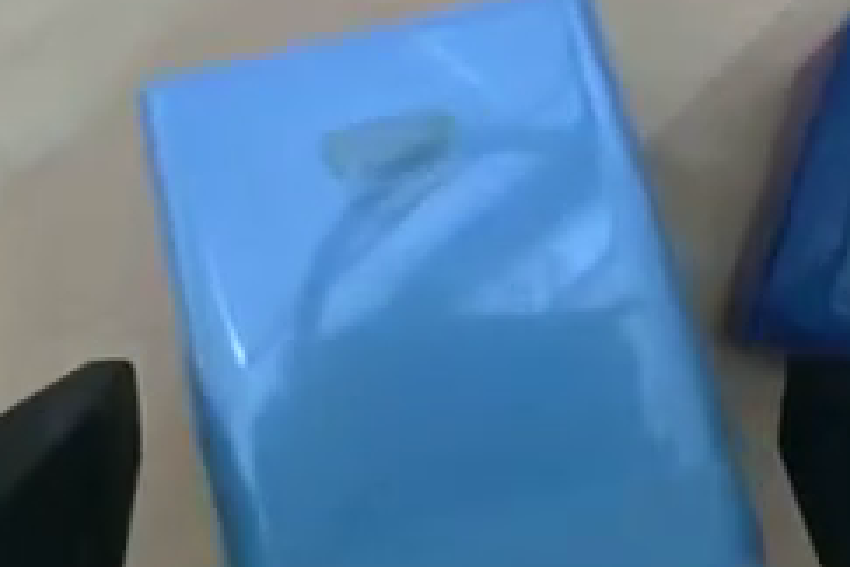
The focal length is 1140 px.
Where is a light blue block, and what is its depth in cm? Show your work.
Position in the image: (477, 488)
Opposite edges: (193, 392), (673, 275)
Size in pixels = sqrt((673 - 193)**2 + (392 - 275)**2) = 494 px
Actual size ~ 4.2 cm
Depth = focal length * actual size / size in pixels = 1140 * 4.2 / 494 = 9.7 cm
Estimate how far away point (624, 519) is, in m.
0.091
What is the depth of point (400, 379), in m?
0.094
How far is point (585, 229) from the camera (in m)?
0.096
